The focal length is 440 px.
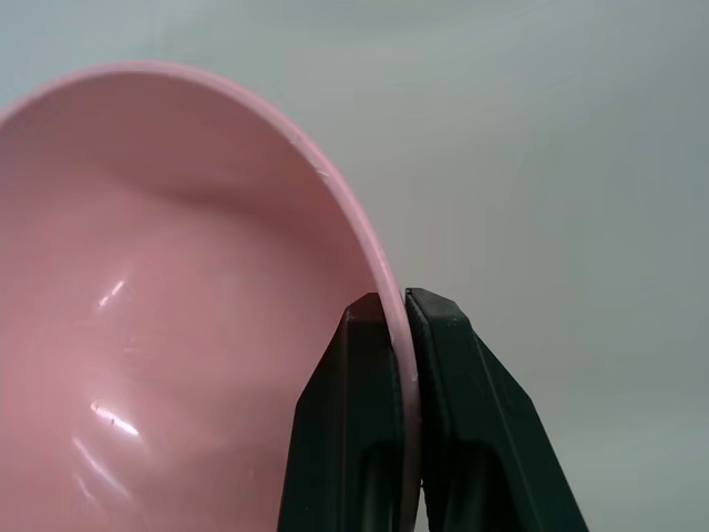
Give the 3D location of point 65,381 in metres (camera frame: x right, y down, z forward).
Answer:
(-0.095, 0.037, 0.142)

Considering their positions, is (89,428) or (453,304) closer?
(453,304)

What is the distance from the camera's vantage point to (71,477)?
13.7 cm

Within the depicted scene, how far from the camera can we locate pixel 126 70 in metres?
0.089

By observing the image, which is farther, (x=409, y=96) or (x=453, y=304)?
(x=409, y=96)

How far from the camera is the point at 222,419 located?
130 mm

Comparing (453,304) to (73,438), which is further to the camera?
(73,438)

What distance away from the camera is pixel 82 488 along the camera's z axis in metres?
0.137

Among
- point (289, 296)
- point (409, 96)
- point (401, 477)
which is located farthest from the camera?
point (409, 96)

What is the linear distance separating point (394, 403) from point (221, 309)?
0.265 feet

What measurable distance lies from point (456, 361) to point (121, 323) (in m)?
0.118

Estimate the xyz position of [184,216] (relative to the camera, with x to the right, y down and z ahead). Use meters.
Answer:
(-0.049, -0.015, 0.125)

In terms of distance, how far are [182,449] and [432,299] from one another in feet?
0.333

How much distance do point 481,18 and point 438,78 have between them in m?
0.026

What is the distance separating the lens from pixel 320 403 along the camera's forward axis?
6.4 cm

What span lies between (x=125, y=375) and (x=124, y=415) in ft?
0.043

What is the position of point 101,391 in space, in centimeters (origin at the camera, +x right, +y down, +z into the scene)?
(-8.4, 4.1, 14.3)

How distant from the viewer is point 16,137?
103 mm

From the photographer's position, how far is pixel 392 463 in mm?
60

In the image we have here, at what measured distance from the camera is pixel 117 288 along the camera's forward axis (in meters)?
0.140

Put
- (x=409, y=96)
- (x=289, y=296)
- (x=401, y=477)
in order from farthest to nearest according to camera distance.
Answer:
(x=409, y=96), (x=289, y=296), (x=401, y=477)

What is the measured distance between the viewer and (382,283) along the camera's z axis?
0.083 meters

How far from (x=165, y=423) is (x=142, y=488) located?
0.070 ft
